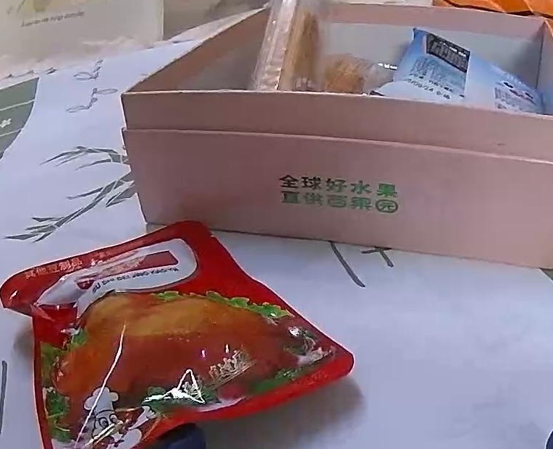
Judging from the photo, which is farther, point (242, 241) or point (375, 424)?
point (242, 241)

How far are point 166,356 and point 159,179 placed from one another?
0.376 feet

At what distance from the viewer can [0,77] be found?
25.14 inches

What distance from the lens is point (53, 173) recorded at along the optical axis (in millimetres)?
336

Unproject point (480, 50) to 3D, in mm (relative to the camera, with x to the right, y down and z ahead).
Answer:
(134, -124, 340)

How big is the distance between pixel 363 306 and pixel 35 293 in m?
0.13

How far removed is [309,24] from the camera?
30.6 cm

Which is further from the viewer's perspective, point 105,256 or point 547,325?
point 105,256

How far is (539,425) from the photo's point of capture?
0.465 ft

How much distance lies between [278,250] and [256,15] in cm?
19.5

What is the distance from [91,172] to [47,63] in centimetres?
38.3

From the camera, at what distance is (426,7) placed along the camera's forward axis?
34.1 cm

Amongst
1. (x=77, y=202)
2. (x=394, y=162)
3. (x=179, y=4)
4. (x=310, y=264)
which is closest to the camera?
(x=394, y=162)

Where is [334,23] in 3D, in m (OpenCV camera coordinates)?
(0.036, -0.144, 0.365)

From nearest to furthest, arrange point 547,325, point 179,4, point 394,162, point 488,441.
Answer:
point 488,441 → point 547,325 → point 394,162 → point 179,4

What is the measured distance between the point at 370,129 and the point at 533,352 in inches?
3.95

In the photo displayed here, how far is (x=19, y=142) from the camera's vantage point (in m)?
0.40

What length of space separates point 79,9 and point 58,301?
1.755 ft

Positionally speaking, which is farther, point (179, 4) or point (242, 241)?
point (179, 4)

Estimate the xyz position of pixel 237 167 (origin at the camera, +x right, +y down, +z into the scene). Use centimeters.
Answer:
(-1.7, -2.4, 22.5)

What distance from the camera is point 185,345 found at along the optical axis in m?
0.15

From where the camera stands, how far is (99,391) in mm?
138

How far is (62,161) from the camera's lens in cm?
35.0
